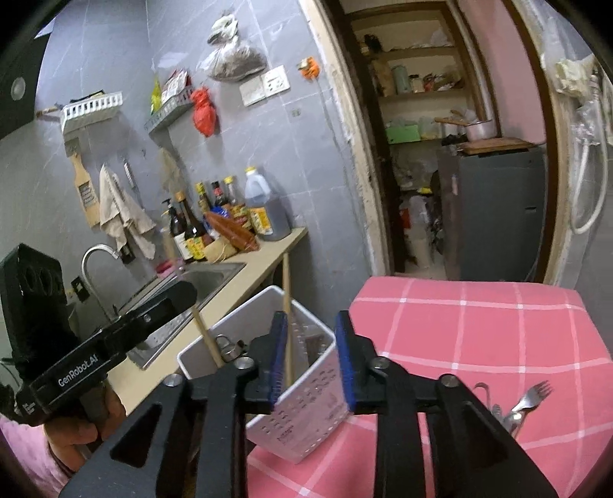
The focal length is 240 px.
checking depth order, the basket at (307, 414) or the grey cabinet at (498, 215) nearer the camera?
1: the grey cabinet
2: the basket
2: the basket
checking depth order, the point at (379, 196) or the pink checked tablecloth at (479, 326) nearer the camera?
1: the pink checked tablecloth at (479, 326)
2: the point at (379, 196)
1: the pink checked tablecloth at (479, 326)
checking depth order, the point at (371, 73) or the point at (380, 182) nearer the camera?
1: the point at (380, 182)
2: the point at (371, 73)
1: the point at (380, 182)
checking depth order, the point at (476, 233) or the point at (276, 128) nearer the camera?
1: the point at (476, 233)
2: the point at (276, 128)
2: the point at (276, 128)
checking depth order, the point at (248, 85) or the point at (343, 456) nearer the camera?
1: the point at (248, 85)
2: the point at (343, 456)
2: the point at (343, 456)
